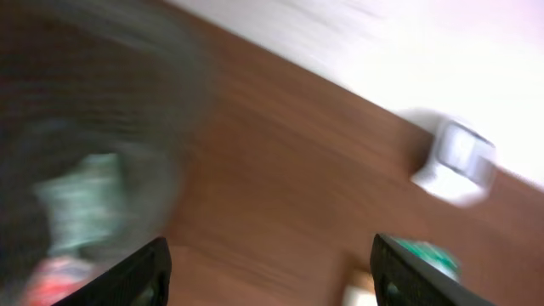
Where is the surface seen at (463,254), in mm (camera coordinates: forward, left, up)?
(511, -357, -189)

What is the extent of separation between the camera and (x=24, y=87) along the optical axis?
449 millimetres

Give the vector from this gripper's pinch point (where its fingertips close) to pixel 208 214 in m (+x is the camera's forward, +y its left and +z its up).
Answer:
(0.344, 0.101, -0.063)

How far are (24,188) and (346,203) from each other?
48.9 centimetres

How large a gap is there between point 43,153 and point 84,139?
2.11 inches

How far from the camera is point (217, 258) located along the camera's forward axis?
0.417 metres

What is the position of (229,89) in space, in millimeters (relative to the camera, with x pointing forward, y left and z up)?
(536, 85, 124)

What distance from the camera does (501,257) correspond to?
52.5 centimetres

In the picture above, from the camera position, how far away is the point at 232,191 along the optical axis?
1.513 feet

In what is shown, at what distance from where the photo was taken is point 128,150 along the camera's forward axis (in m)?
0.418

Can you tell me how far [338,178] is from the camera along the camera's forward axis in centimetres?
51.5

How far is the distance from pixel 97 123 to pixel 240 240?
0.293 m

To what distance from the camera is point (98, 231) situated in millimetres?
370

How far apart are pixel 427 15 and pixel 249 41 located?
13.29 inches

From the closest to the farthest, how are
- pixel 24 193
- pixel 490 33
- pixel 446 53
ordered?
pixel 24 193 < pixel 490 33 < pixel 446 53

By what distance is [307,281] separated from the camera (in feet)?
1.421

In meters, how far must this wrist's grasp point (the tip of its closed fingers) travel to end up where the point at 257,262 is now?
0.359

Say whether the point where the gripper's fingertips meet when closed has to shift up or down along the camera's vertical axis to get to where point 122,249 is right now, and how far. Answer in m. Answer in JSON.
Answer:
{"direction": "down", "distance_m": 0.095}

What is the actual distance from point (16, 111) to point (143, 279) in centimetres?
51.8

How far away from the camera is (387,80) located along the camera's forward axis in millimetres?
539

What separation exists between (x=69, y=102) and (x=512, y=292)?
85.0 centimetres

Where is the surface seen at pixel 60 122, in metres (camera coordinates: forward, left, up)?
(0.410, 0.318, 0.046)

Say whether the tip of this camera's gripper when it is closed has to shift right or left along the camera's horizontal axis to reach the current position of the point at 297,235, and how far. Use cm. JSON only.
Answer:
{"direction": "right", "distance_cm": 4.1}

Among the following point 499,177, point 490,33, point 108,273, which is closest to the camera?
point 108,273

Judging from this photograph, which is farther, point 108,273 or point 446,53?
point 446,53

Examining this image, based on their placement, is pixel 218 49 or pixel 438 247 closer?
pixel 438 247
